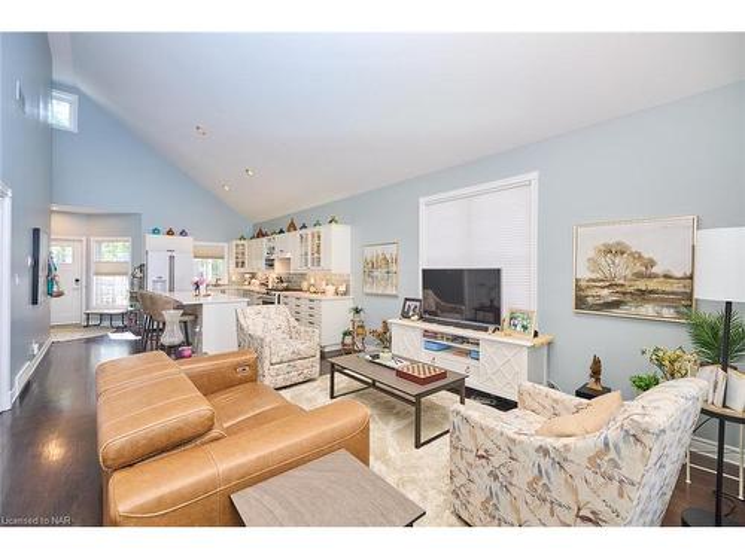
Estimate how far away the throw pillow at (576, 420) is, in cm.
145.9
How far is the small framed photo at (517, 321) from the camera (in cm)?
339.8
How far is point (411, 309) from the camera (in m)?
4.54
